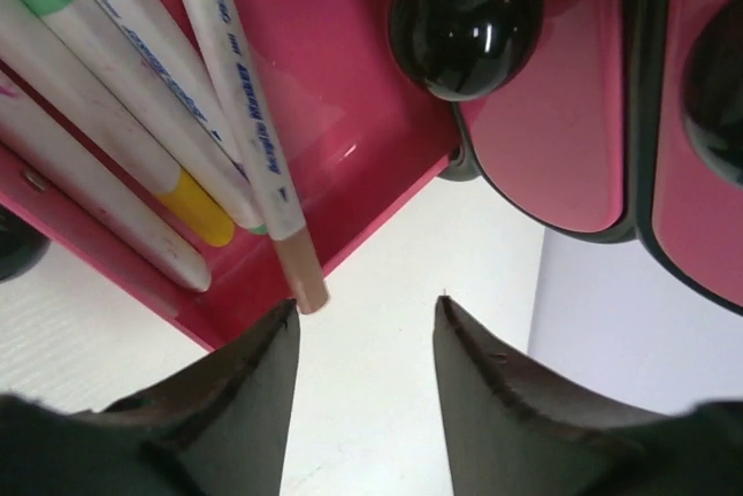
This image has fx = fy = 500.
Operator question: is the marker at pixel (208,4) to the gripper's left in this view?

yes

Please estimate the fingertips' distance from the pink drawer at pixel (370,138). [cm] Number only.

7.8

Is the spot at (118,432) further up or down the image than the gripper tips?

down

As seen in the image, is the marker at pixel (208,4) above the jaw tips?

yes

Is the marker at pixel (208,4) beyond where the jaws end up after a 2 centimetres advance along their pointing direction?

yes

